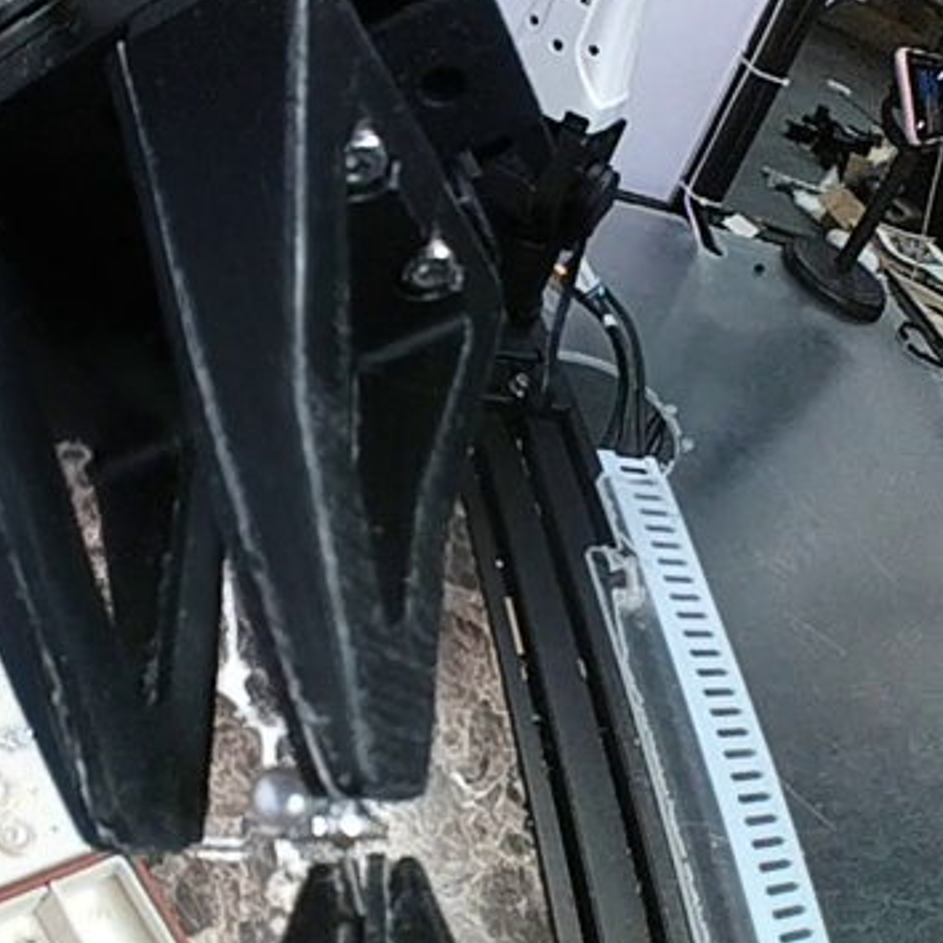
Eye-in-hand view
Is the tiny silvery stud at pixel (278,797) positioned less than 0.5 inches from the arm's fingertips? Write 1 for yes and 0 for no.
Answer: 0
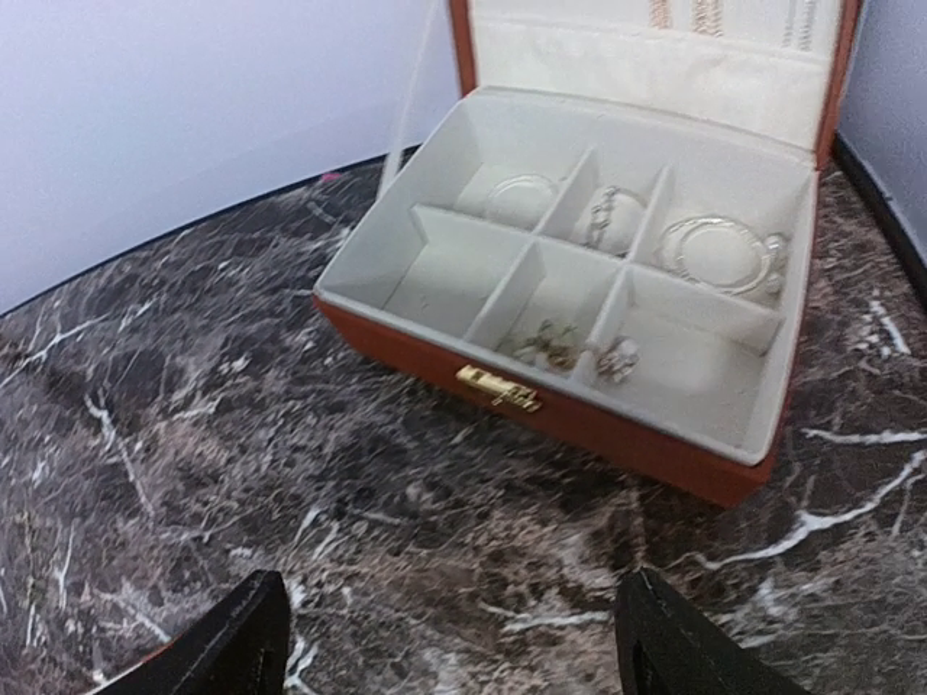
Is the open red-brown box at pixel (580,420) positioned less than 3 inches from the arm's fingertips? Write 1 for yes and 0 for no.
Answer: 0
